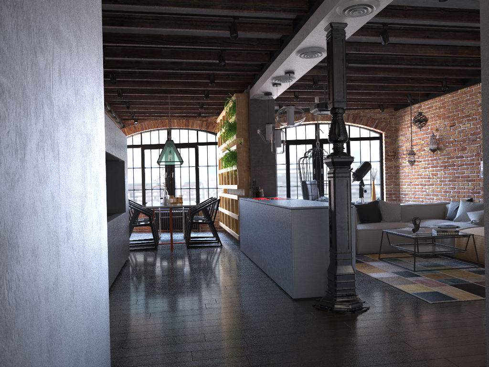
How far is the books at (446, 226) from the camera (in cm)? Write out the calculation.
Edge pixels: (430, 226), (459, 226)
True span ~ 35.1 cm
Apparent span = 459 - 430 = 29 px
Focal length ~ 420 px
Distance from the camera = focal length * true span / apparent span = 420 * 35.1 / 29 = 508.3 cm
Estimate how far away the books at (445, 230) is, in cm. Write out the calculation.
Edge pixels: (432, 231), (459, 231)
True span ~ 32.3 cm
Apparent span = 459 - 432 = 27 px
Distance from the camera = focal length * true span / apparent span = 420 * 32.3 / 27 = 502.4 cm
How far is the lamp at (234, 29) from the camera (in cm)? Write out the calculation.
Edge pixels: (233, 18), (234, 39)
True span ~ 21.0 cm
Apparent span = sqrt((234 - 233)**2 + (39 - 18)**2) = 21 px
Distance from the camera = focal length * true span / apparent span = 420 * 21.0 / 21 = 420.0 cm
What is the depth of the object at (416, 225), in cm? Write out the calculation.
Edge pixels: (415, 216), (415, 233)
True span ~ 19.3 cm
Apparent span = 233 - 216 = 17 px
Distance from the camera = focal length * true span / apparent span = 420 * 19.3 / 17 = 476.8 cm
